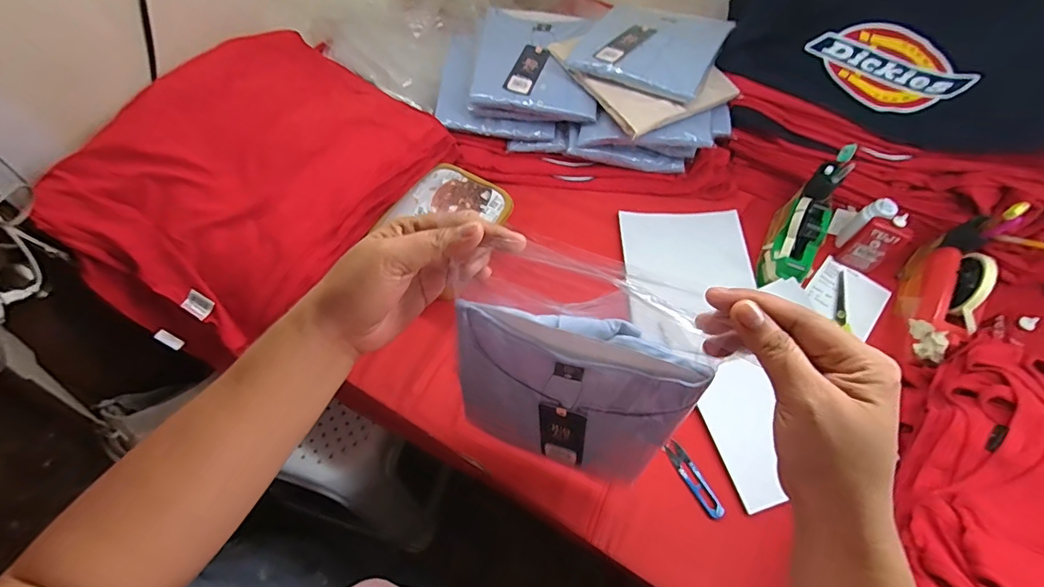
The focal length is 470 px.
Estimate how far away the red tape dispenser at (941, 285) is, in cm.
67.9
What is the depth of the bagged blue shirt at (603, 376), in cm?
44.5
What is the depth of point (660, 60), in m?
0.766
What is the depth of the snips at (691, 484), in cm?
61.9
